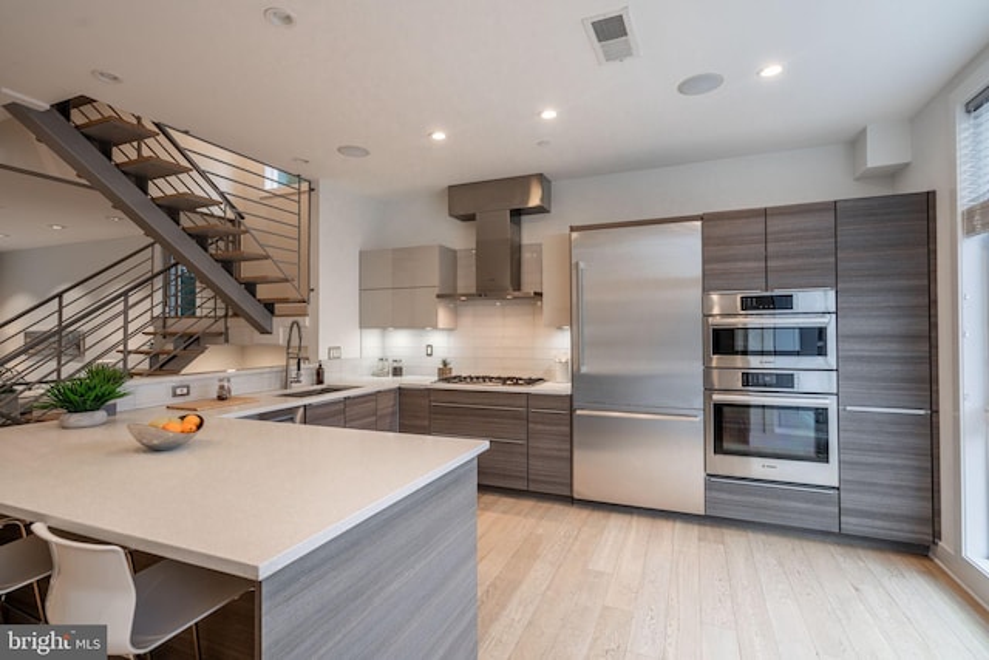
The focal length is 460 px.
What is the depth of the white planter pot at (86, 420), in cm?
220.1
